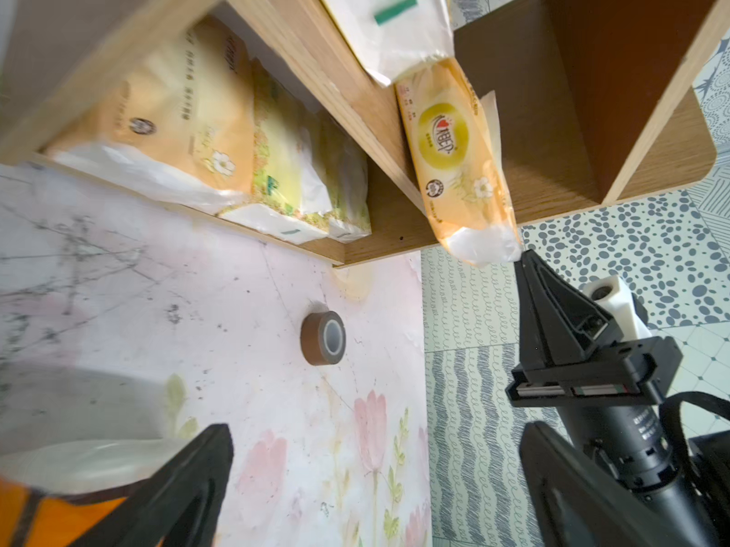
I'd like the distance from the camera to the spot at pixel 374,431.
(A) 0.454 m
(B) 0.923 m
(A) 0.454 m
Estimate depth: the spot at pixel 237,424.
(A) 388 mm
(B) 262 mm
(B) 262 mm
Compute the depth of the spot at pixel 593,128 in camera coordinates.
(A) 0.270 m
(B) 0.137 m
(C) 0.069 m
(A) 0.270 m
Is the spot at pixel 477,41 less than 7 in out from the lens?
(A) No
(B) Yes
(A) No
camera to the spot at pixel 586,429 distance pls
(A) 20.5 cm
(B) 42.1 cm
(A) 20.5 cm
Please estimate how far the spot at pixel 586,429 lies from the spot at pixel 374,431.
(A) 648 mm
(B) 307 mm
(B) 307 mm
